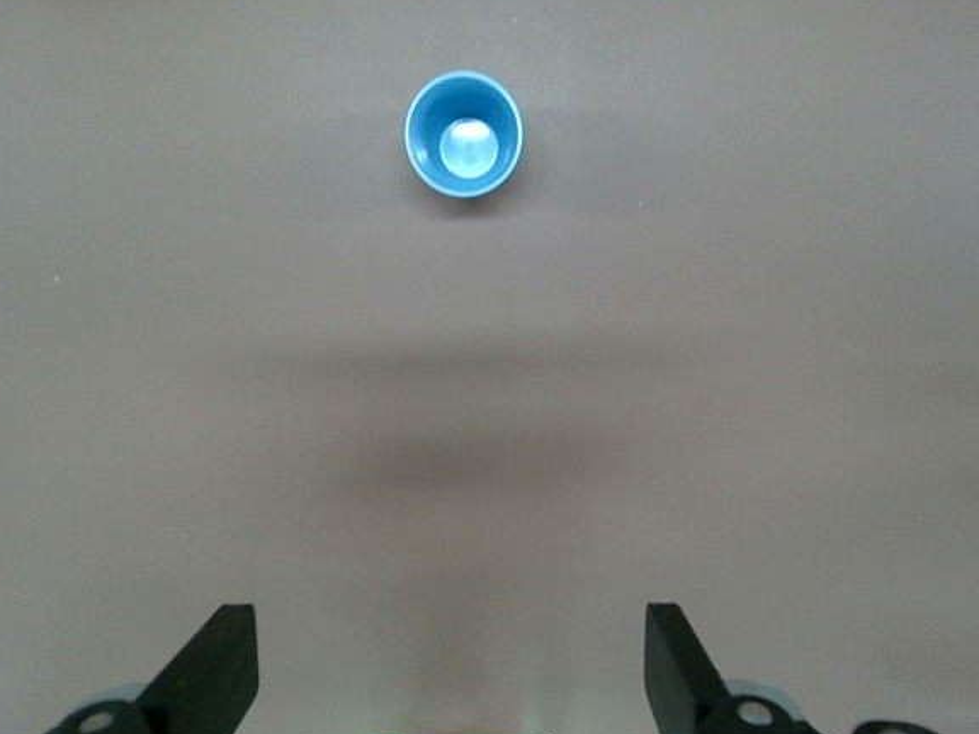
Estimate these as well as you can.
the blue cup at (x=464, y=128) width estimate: 8 centimeters
